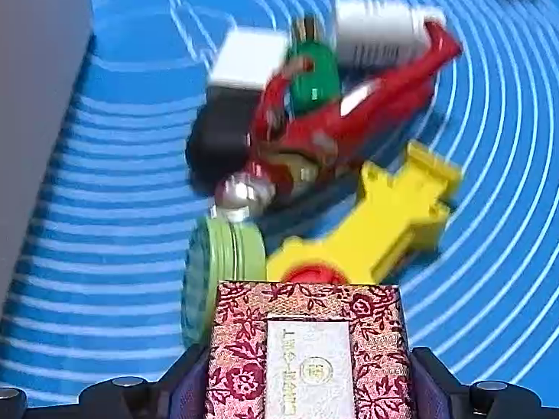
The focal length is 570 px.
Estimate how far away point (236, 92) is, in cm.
26.7
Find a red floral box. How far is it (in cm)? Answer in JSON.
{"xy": [311, 381], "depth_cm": 11.6}
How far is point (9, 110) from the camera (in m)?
0.200
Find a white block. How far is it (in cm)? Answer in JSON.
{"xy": [248, 56], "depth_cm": 28.0}
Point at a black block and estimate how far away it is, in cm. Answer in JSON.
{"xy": [219, 136], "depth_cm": 24.6}
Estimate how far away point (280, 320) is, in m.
0.126
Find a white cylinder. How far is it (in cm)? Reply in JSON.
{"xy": [380, 29], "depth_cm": 28.4}
